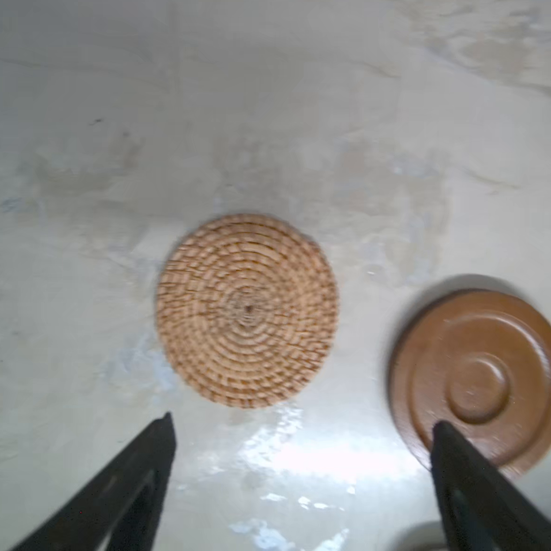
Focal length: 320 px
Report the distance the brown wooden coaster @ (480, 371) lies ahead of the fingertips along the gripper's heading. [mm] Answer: 77 millimetres
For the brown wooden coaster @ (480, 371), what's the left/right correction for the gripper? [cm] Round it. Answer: right 10 centimetres
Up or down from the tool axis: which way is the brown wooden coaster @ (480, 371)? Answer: down
